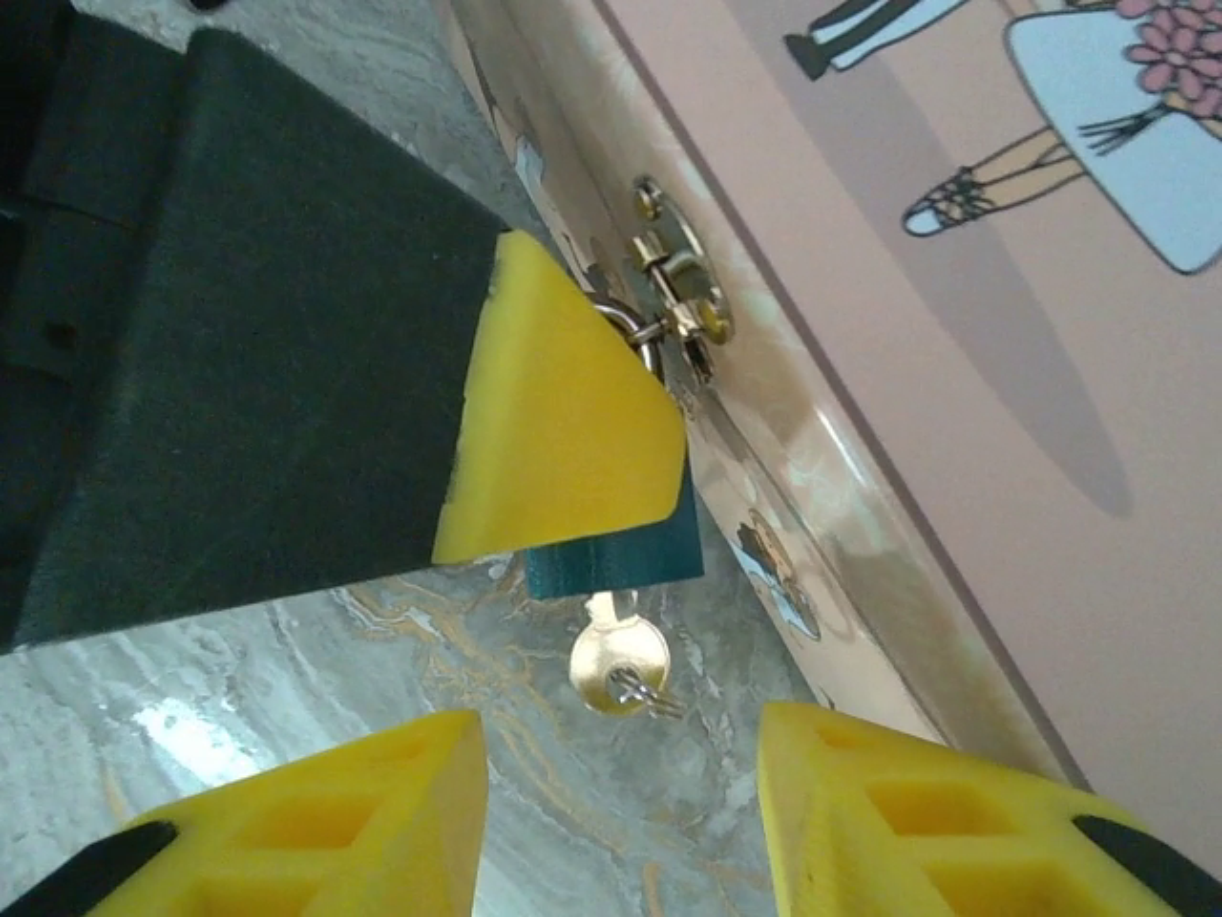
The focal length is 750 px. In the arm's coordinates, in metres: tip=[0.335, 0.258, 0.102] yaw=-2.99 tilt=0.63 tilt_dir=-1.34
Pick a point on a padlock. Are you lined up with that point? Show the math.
Padlock: at (615, 558)
Where the gripper would land if it went straight down: (642, 675)
Gap right in the picture ~ -0.001 m
Gap up in the picture ~ 0.022 m
Picture right, in the arm's axes = (cos(yaw), sin(yaw)) = (cos(-2.99), sin(-2.99)) = (-0.989, -0.151)
Picture up, in the arm's axes = (-sin(yaw), cos(yaw)) = (0.151, -0.989)
Move = gap right * picture right + gap up * picture up = -0.001 * (-0.989, -0.151) + 0.022 * (0.151, -0.989) = (0.004, -0.022) m
New position = tip + move = (0.335, 0.258) + (0.004, -0.022) = (0.339, 0.236) m
Length of the move = sqrt(0.004**2 + (-0.022)**2) = 0.022 m
Lined up (within 0.02 m)? 0.022 >= 0.02, so no
